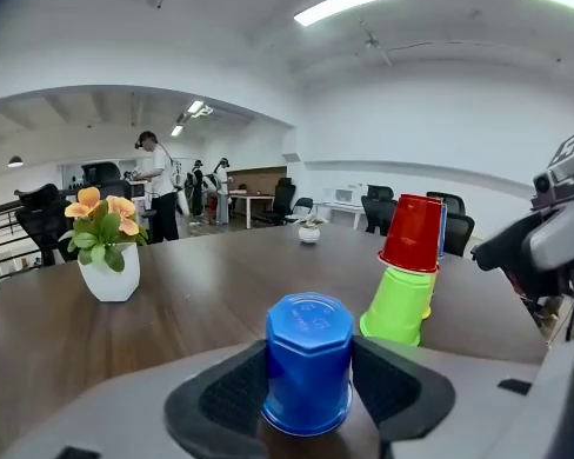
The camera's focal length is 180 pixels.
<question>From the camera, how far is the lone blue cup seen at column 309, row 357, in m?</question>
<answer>Roughly 0.081 metres.</answer>
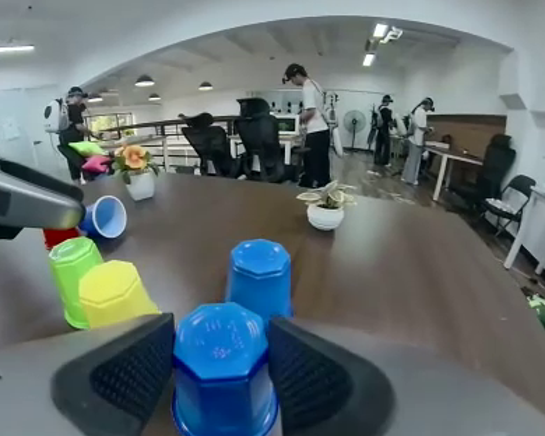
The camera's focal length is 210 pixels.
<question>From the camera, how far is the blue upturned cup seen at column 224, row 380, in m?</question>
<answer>Roughly 0.091 metres.</answer>
